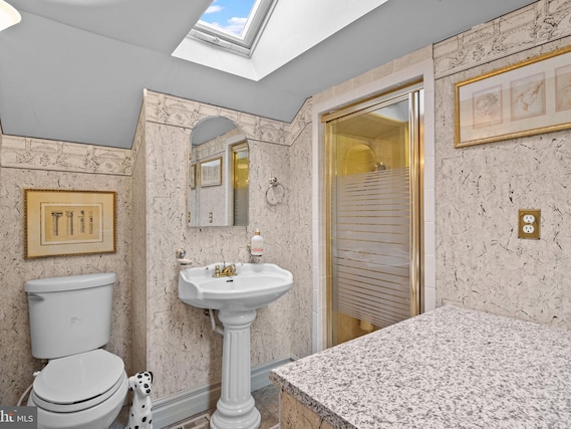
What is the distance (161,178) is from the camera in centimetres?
191

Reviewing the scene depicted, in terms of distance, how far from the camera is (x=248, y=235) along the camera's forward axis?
7.50ft

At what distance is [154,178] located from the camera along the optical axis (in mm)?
1887

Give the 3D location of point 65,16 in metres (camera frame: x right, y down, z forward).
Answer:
(-0.98, -0.88, 1.40)

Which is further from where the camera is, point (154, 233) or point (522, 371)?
point (154, 233)

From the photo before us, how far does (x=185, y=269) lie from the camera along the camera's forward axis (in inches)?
78.0

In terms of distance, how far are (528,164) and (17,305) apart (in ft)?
9.23

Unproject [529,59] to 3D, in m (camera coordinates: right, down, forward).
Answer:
(0.99, -0.63, 1.26)

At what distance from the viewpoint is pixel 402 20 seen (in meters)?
1.47

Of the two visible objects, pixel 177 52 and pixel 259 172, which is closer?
pixel 177 52

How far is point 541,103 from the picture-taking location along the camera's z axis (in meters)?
1.23

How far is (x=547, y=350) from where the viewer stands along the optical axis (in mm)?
979

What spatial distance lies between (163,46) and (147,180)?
0.73 metres

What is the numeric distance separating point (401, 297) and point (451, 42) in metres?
1.34

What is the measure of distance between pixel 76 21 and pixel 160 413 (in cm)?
214

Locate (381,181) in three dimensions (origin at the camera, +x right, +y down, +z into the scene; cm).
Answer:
(58, -20, 188)

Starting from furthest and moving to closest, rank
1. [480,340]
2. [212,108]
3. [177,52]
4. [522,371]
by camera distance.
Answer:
[212,108] > [177,52] > [480,340] > [522,371]

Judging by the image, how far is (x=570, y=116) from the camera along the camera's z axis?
1.16 m

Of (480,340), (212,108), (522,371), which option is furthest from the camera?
(212,108)

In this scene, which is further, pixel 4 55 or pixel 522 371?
pixel 4 55

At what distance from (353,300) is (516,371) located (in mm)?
1267

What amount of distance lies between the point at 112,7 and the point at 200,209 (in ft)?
3.69

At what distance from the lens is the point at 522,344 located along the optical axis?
3.37 ft
